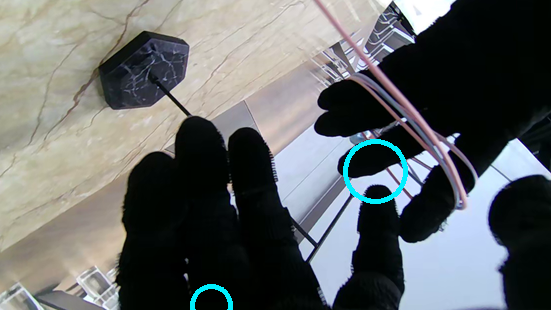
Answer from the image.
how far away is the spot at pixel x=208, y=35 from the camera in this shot 0.312 m
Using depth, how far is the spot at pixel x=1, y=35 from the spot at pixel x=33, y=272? 0.369 m
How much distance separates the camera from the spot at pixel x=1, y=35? 0.162 m
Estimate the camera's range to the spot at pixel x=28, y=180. 0.282 m
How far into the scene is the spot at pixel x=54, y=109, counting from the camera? 0.235 m
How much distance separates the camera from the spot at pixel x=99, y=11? 0.196 m
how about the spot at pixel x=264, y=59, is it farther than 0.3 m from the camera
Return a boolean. True
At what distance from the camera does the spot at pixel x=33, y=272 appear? 0.381 m
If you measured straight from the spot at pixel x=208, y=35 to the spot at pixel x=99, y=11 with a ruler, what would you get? 0.131 m
